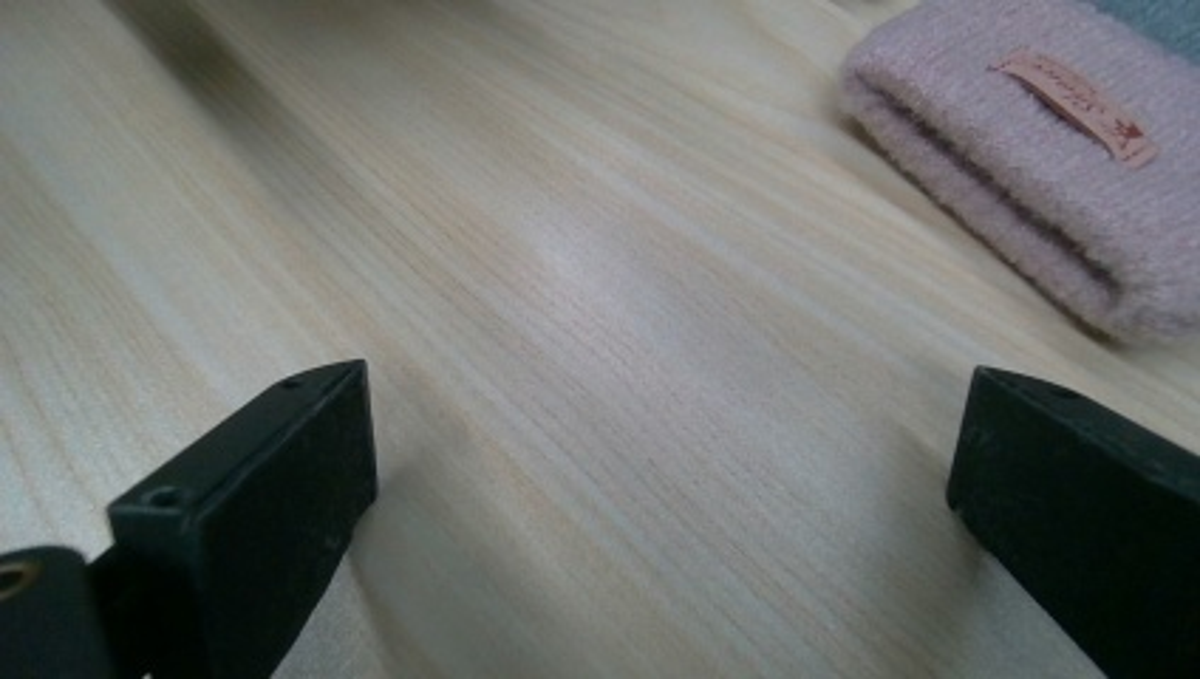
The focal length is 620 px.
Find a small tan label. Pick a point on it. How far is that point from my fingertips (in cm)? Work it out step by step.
Where the fingertips would meet: at (647, 374), depth ≈ 11.2 cm
Small tan label: at (1051, 80), depth ≈ 11.4 cm
Ahead = object depth - fingertip depth = 11.4 - 11.2 = 0.2 cm
Right of the fingertips ≈ 7.6 cm
Down from the fingertips ≈ -5.5 cm
Distance = √(ahead² + right² + down²) = √(0.2² + 7.6² + (-5.5)²) = 9.4 cm
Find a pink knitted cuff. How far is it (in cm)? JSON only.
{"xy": [1088, 219], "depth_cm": 10.3}
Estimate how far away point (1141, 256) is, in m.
0.10
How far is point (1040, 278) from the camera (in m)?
0.11
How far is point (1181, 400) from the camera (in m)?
0.10
